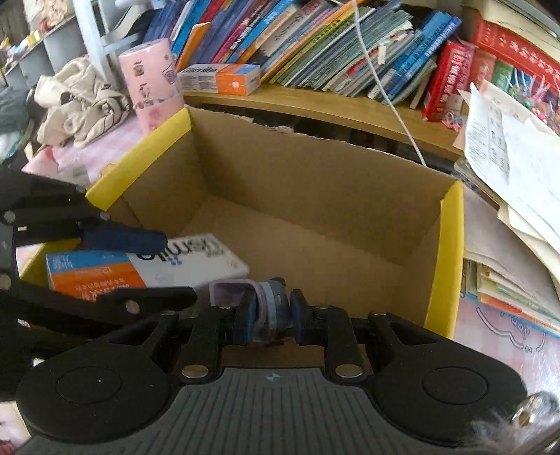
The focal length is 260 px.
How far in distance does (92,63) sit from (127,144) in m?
0.253

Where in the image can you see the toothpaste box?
(175,266)

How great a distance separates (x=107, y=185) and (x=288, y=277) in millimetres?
176

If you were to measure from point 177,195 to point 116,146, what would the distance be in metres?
0.274

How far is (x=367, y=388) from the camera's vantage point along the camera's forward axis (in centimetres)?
4.9

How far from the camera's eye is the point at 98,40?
34.2cm

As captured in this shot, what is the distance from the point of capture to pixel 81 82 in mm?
386

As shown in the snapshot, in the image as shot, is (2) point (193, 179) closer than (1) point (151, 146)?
No

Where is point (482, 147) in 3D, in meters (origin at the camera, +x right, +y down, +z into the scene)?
(0.166, -0.066, 0.145)

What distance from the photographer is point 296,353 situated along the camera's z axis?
7.57 inches

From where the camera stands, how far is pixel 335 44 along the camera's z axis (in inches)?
12.08

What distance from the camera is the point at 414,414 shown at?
1.43 inches

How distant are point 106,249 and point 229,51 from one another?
406mm

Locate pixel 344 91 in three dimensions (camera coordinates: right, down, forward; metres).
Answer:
(0.120, -0.228, 0.366)

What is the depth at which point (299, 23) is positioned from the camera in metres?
0.303

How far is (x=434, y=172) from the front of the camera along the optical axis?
5.89 inches

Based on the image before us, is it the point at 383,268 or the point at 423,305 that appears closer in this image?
the point at 423,305

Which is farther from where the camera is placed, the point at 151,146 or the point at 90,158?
the point at 90,158
